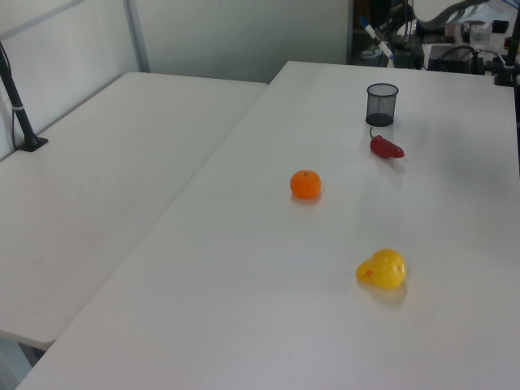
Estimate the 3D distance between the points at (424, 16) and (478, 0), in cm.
11.8
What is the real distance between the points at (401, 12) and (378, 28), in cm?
7.1
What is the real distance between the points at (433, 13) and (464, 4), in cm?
6.7
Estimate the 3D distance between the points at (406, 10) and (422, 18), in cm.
16.4
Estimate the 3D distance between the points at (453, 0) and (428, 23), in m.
0.075
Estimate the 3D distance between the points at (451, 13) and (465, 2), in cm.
3.9
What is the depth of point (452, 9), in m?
1.019
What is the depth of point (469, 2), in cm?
98.8
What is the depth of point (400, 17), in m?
1.241
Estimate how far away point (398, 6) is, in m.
1.227
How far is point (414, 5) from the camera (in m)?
1.072
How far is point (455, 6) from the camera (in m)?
1.012
